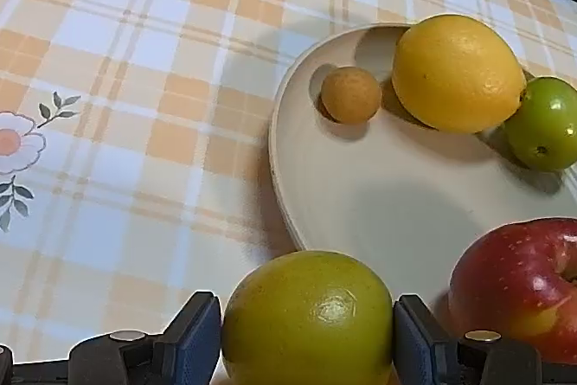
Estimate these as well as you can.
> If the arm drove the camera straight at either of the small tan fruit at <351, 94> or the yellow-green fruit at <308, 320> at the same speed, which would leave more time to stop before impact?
the small tan fruit
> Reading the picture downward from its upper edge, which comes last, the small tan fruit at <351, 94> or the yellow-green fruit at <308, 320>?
the yellow-green fruit
